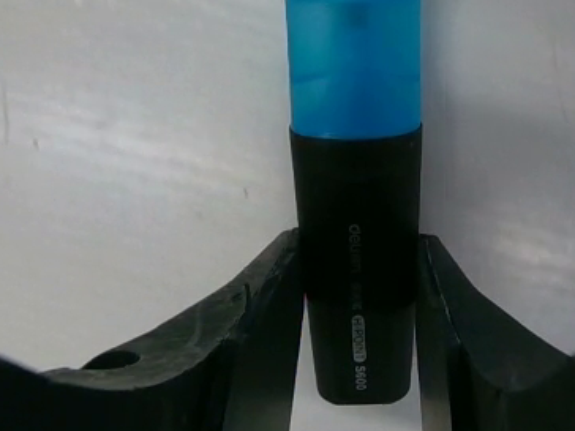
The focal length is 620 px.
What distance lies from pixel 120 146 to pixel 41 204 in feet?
0.090

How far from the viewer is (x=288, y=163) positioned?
148 millimetres

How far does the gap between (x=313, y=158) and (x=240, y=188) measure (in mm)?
33

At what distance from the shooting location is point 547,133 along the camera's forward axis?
0.438 feet

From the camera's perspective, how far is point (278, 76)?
0.139m

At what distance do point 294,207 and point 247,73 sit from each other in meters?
0.034

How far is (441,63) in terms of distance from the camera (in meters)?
0.131

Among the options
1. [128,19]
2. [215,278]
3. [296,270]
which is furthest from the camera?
[215,278]

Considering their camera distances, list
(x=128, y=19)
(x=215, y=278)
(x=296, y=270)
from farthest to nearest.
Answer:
(x=215, y=278), (x=128, y=19), (x=296, y=270)

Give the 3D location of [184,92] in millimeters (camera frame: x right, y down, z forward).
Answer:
(-23, -28, 144)

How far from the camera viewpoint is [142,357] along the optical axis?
7.9 centimetres

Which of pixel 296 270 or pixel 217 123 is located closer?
pixel 296 270

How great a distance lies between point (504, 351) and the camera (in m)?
0.076

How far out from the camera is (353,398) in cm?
15.2

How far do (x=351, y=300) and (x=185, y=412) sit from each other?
7.9cm

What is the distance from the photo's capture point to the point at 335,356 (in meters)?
0.146

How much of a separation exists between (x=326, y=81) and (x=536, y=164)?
5.7 centimetres

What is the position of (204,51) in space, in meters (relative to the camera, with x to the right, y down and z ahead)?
(-0.018, -0.036, 0.139)

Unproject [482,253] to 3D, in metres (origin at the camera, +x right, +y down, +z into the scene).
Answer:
(0.048, 0.010, 0.150)

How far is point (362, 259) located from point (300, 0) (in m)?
0.055

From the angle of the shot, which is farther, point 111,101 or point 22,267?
point 22,267

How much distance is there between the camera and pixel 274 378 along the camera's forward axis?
10.4 cm

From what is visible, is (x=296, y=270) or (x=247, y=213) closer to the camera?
(x=296, y=270)
